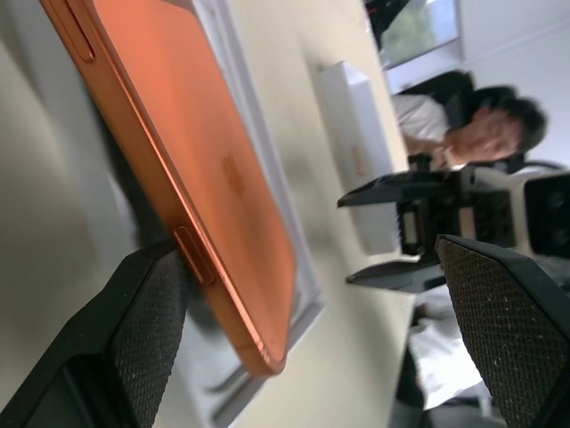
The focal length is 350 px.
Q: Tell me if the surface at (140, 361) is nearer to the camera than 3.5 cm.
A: no
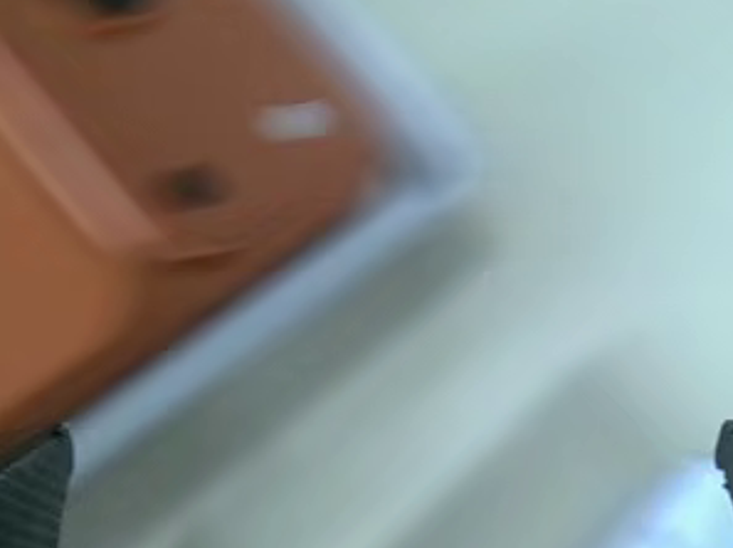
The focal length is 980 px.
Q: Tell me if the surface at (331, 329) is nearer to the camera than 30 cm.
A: yes
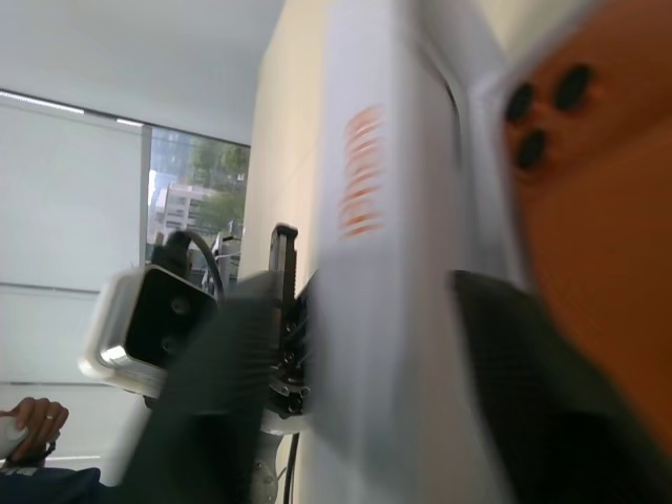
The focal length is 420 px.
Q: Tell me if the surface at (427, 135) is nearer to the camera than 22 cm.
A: yes
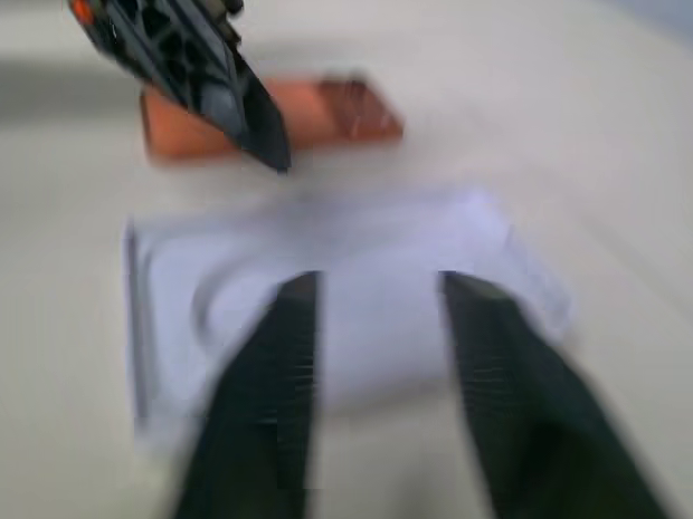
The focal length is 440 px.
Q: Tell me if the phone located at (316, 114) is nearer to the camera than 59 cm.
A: yes
